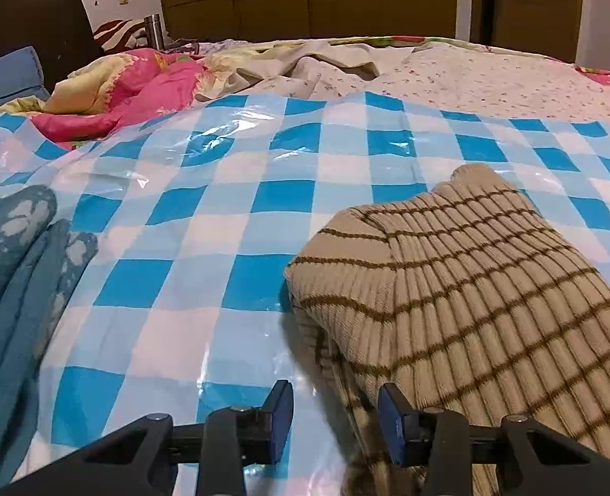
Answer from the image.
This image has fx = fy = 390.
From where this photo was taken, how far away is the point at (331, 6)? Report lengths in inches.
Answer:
70.6 in
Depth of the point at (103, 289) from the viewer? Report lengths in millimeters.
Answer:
278 mm
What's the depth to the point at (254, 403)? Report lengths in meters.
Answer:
0.196 m
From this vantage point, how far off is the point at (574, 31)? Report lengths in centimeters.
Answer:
196.5 cm
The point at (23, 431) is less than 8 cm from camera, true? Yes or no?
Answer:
no
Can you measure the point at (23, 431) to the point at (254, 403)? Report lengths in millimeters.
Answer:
167 mm
